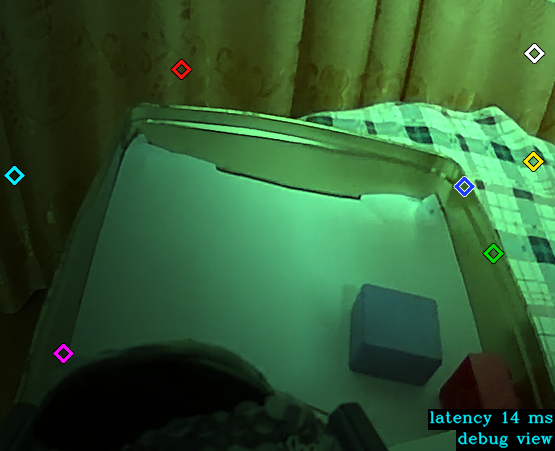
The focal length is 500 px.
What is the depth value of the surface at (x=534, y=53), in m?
approx. 0.509 m
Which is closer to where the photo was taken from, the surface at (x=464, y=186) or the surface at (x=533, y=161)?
the surface at (x=464, y=186)
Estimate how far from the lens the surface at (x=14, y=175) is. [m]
approx. 0.680 m
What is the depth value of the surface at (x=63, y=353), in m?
approx. 0.174 m
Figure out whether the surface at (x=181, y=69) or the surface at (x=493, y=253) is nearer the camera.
the surface at (x=493, y=253)
